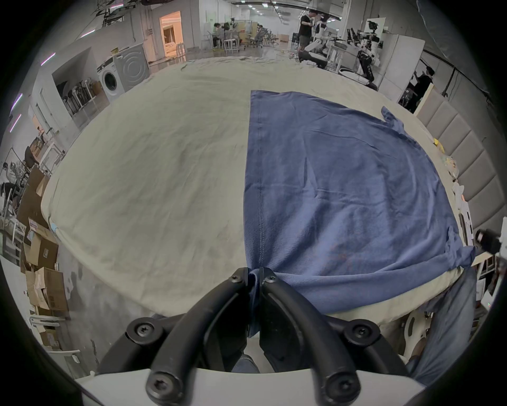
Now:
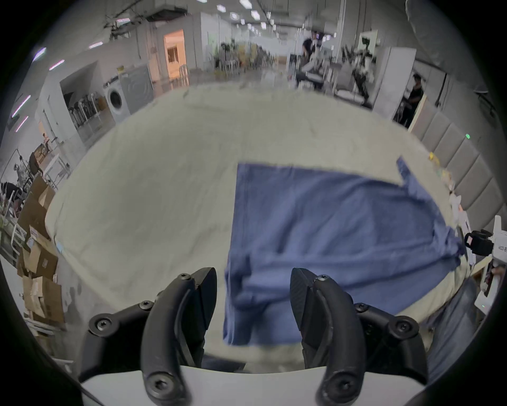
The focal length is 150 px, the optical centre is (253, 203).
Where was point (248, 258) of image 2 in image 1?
moved
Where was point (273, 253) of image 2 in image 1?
moved
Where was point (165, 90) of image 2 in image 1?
[162, 68]
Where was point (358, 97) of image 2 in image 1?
[363, 78]
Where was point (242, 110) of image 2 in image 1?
[242, 78]
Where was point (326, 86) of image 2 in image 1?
[330, 65]
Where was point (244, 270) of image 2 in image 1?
moved
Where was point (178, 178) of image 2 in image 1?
[175, 139]
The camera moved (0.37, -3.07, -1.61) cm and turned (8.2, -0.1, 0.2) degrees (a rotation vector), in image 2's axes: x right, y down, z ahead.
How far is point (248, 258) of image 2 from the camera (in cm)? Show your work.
In image 1: it moved, so can't triangulate
Depth by eye ≈ 17.8 cm
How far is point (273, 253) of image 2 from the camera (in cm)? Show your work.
In image 1: it moved, so can't triangulate
Depth by eye ≈ 18.3 cm
